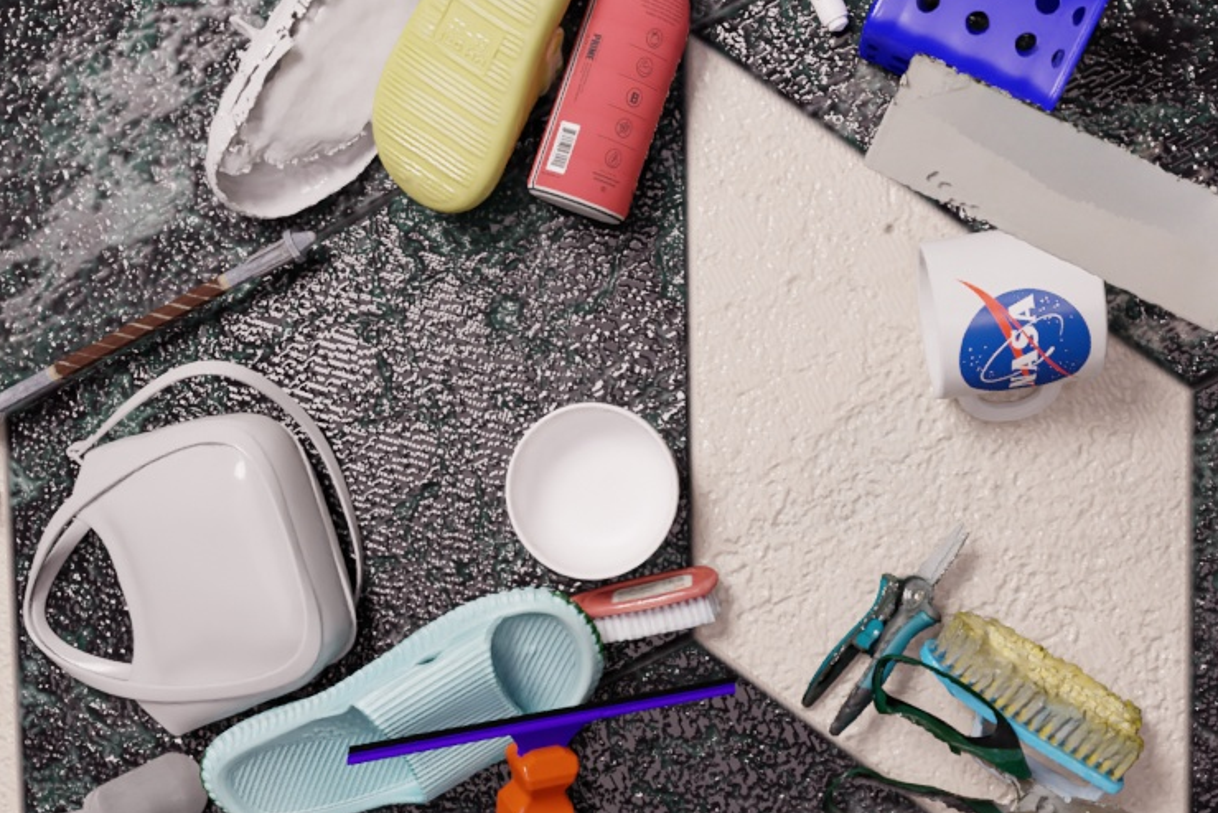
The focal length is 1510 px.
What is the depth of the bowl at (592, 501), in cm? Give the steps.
Opposite edges: (591, 402), (591, 580)
Real size parallel to the image plane ≈ 10.8 cm
Size in the image = 580 - 402 = 178 px
Depth = focal length × real size / size in the image = 1510 × 10.8 / 178 = 91.6 cm
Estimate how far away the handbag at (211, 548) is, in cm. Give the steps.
Opposite edges: (185, 363), (185, 732)
Real size parallel to the image plane ≈ 23.3 cm
Size in the image = 732 - 363 = 369 px
Depth = focal length × real size / size in the image = 1510 × 23.3 / 369 = 95.3 cm
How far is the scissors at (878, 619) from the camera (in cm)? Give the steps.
Opposite edges: (961, 528), (830, 733)
Real size parallel to the image plane ≈ 14.7 cm
Size in the image = √((961 - 830)² + (733 - 528)²) = 243 px
Depth = focal length × real size / size in the image = 1510 × 14.7 / 243 = 91.3 cm
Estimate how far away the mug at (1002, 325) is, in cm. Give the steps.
Opposite edges: (1002, 232), (1002, 421)
Real size parallel to the image plane ≈ 10.9 cm
Size in the image = 421 - 232 = 189 px
Depth = focal length × real size / size in the image = 1510 × 10.9 / 189 = 87.1 cm
